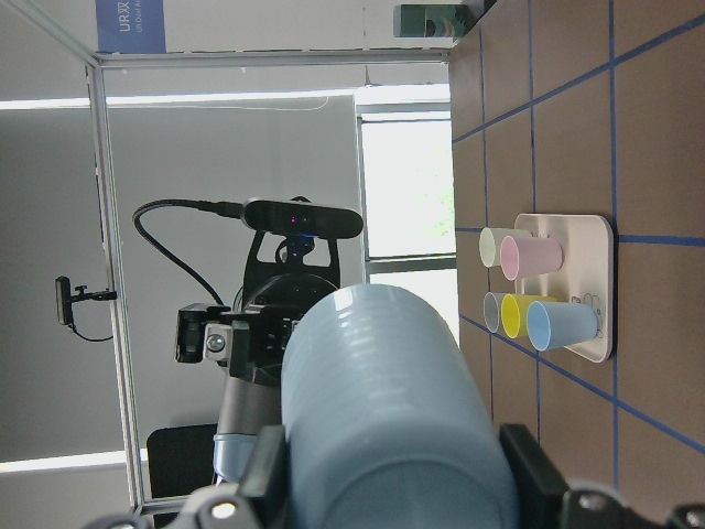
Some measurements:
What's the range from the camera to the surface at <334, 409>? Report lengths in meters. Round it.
Looks like 0.13 meters.

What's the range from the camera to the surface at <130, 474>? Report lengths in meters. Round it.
Looks like 1.39 meters.

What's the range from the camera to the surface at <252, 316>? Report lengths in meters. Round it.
Looks like 0.28 meters.

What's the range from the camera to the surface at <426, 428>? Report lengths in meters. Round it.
Looks like 0.11 meters.

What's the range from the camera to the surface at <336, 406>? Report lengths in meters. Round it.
Looks like 0.13 meters.

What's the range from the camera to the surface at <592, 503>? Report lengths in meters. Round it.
Looks like 0.11 meters.

